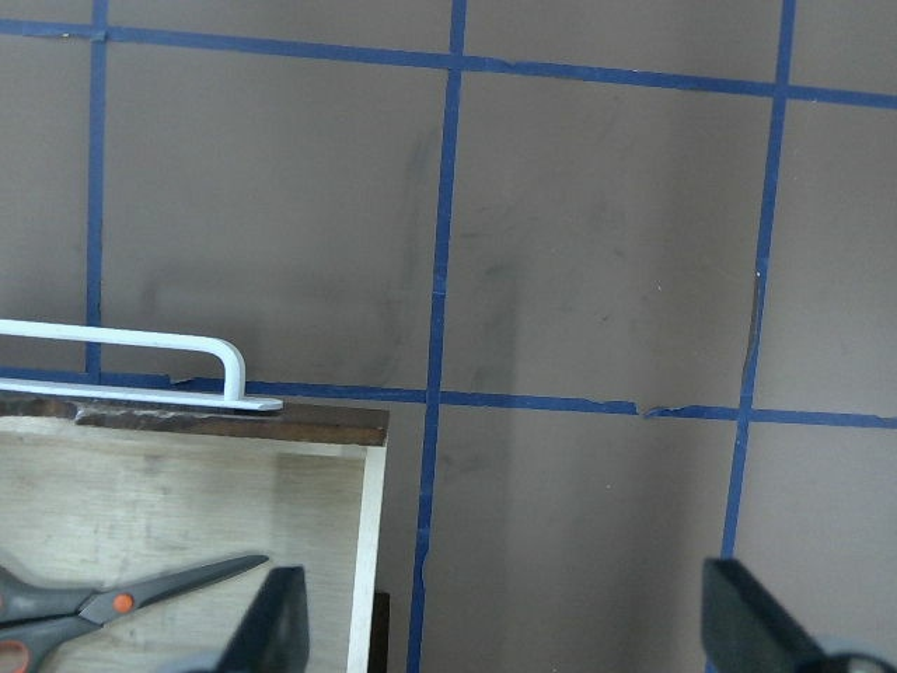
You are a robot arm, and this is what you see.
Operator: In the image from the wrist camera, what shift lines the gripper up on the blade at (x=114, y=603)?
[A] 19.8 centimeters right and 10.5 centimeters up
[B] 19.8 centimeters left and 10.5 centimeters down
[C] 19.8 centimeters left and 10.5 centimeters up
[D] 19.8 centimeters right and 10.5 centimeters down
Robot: [B]
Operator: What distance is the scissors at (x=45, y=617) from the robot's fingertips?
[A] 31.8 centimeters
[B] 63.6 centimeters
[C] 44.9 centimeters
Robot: [A]
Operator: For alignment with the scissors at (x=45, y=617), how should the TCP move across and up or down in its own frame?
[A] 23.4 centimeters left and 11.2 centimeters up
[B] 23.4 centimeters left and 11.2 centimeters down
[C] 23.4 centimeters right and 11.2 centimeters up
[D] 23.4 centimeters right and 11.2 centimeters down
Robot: [B]
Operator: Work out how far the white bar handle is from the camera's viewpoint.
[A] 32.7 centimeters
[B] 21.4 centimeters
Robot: [A]
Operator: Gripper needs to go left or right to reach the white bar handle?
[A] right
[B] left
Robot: [B]
